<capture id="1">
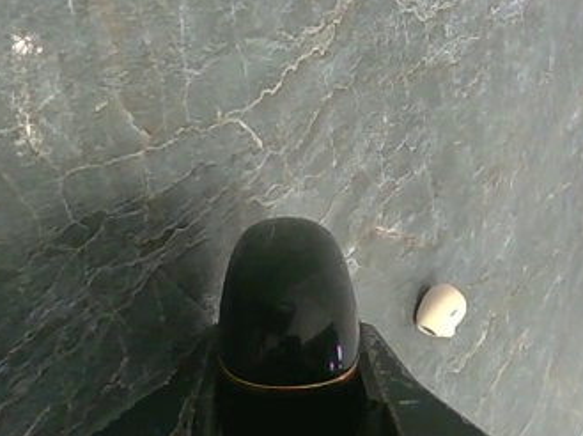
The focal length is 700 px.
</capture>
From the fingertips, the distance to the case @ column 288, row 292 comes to 1.5 in.
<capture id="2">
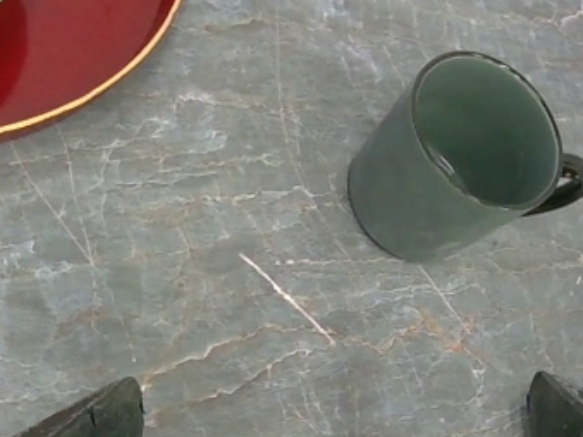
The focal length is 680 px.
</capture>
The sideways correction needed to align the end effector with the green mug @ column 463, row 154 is 2.9 in right.
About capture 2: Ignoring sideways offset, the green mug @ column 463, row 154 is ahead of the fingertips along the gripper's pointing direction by 9.8 in.
